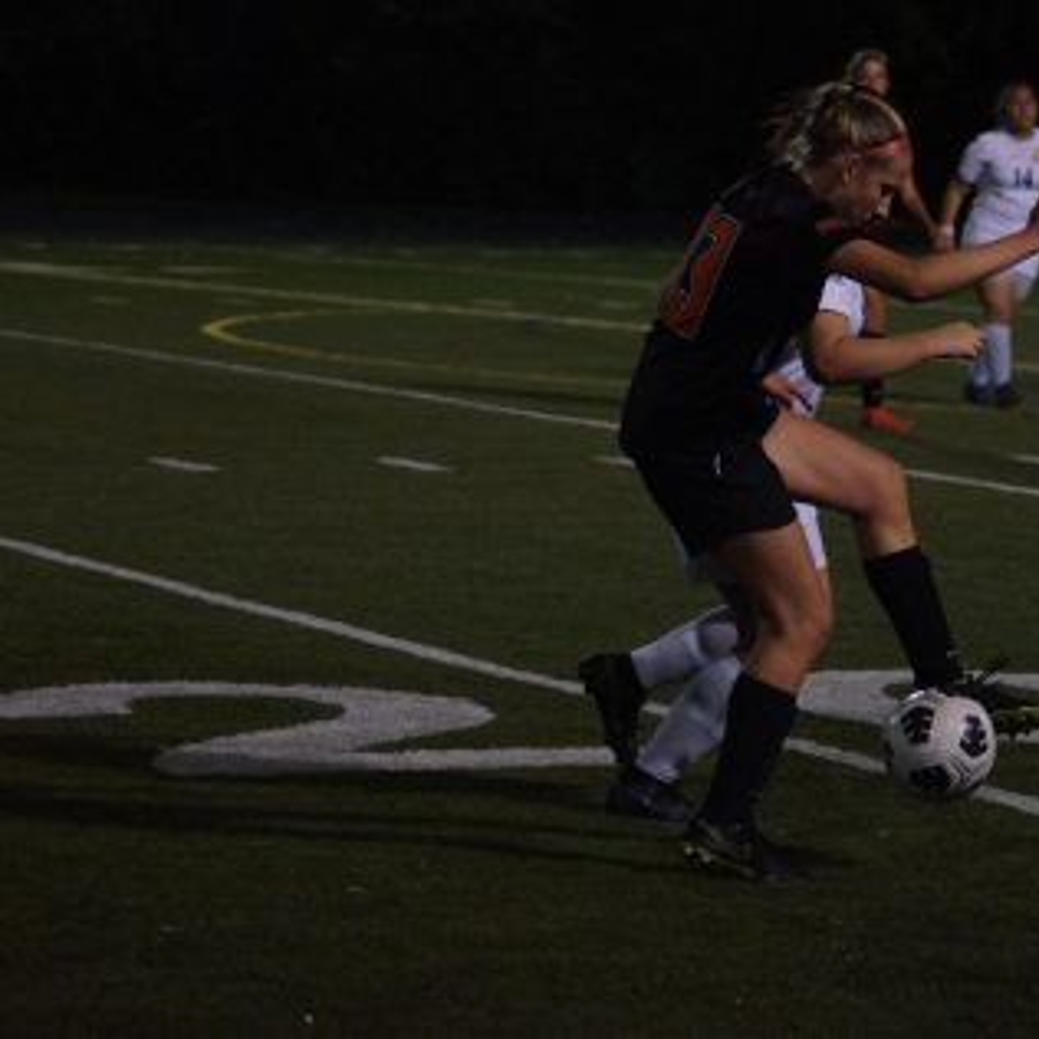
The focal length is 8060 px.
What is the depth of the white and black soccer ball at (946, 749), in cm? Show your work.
Opposite edges: (882, 743), (998, 743)
Real span ≈ 25.6 cm
Span in the image = 998 - 882 = 116 px
Depth = focal length * real span / span in the image = 8060 * 25.6 / 116 = 1778.8 cm
